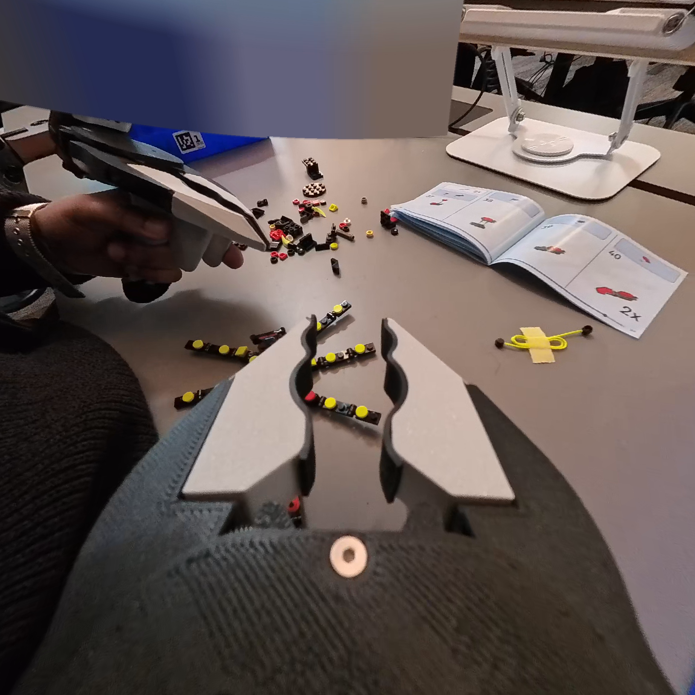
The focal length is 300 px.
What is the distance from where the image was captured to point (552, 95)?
1590mm

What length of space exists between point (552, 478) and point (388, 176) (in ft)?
1.450

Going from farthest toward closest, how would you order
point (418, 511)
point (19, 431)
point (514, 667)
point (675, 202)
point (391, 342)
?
point (675, 202) > point (19, 431) > point (391, 342) > point (418, 511) > point (514, 667)

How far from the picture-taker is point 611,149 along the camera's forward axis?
374 mm

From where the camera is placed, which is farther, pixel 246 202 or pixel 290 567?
pixel 246 202

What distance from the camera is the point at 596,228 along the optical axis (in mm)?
283

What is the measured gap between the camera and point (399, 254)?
12.50 inches

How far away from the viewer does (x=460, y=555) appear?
50 mm

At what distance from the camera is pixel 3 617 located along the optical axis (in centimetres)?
12.7

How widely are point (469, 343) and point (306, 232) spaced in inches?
8.98

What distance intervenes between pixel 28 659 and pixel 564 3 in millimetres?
567

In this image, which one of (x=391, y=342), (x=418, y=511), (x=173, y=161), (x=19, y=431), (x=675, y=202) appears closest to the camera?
(x=418, y=511)

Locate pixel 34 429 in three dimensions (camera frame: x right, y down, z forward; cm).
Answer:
(-17.1, 4.5, 16.8)

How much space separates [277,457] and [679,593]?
0.700 ft

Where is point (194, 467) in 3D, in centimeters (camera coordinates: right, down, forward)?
(-3.4, 2.7, 6.8)

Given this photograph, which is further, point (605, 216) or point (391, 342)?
point (605, 216)

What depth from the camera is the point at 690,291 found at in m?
0.251

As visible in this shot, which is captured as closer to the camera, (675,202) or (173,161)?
(173,161)

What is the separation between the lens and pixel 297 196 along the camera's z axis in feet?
1.345

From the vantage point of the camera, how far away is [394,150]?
0.464m

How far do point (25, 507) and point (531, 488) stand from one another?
211 mm

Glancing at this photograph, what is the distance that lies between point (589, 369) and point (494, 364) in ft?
0.215

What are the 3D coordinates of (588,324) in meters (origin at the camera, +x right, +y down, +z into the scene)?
(0.194, -0.019, 0.242)
